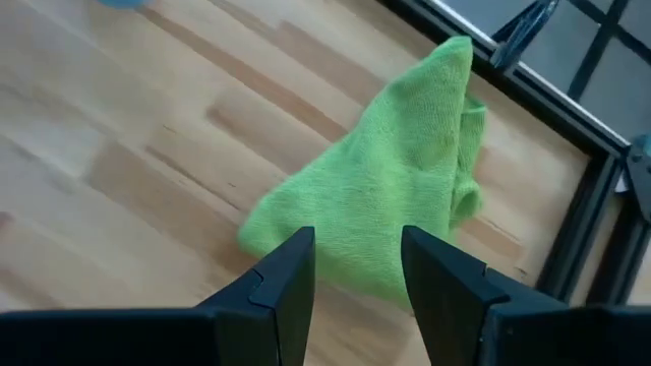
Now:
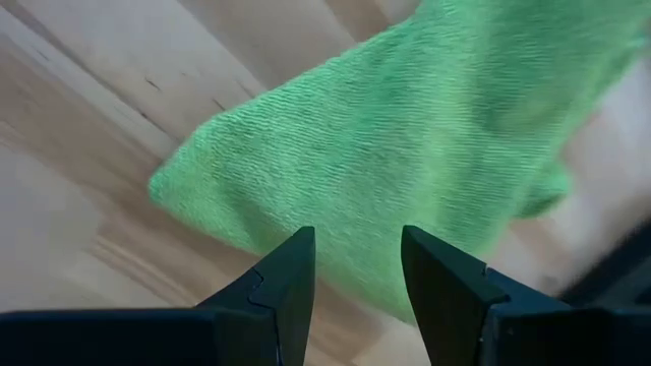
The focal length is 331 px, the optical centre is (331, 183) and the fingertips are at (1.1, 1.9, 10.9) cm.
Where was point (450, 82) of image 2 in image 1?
[385, 148]
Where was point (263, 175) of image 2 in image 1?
[299, 216]
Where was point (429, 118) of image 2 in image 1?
[381, 167]
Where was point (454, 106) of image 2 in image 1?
[392, 159]
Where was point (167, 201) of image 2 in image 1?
[246, 243]
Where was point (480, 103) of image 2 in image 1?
[405, 154]
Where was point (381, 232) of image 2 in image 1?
[373, 234]
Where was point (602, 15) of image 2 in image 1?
[442, 100]
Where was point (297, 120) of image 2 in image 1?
[312, 185]
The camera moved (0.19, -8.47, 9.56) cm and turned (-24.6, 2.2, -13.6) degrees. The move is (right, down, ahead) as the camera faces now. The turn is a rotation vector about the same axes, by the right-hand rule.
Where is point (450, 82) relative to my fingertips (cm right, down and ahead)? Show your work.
Same point in image 1: (385, 148)
Lens distortion: small
Corrected for the turn = (385, 148) rotated by (24.6, -2.2, 13.6) degrees = (405, 5)
Parallax in y = 5 - 82 = -77 px
Pixels from centre = 5 - 183 = -178 px
Depth = (focal length * move down - pixels from centre * move ahead) / parallax = (331 * (-8.47) - (-178) * 9.56) / (-77) = (-2803.57 - (-1701.68)) / (-77) = -1101.89 / (-77) = 14.3 cm
Right of the camera = (x - centre x) * depth / focal length = (450 - 331) * 14.3 / 331 = 5.1 cm
Down from the camera = (y - centre y) * depth / focal length = (82 - 183) * 14.3 / 331 = -4.4 cm
Offset = (right, down, depth) - fingertips = (5.1, -4.4, 14.3) - (1.1, 1.9, 10.9) = (4.0, -6.3, 3.4) cm
Between the fingers? no
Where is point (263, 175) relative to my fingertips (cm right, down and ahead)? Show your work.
Same point in image 1: (299, 216)
Lens distortion: small
Corrected for the turn = (299, 216) rotated by (24.6, -2.2, 13.6) degrees = (294, 60)
Parallax in y = 60 - 175 = -115 px
Pixels from centre = 60 - 183 = -123 px
Depth = (focal length * move down - pixels from centre * move ahead) / parallax = (331 * (-8.47) - (-123) * 9.56) / (-115) = (-2803.57 - (-1175.88)) / (-115) = -1627.69 / (-115) = 14.2 cm
Right of the camera = (x - centre x) * depth / focal length = (263 - 331) * 14.2 / 331 = -2.9 cm
Down from the camera = (y - centre y) * depth / focal length = (175 - 183) * 14.2 / 331 = -0.3 cm
Offset = (right, down, depth) - fingertips = (-2.9, -0.3, 14.2) - (1.1, 1.9, 10.9) = (-4.0, -2.2, 3.3) cm
Between the fingers? no
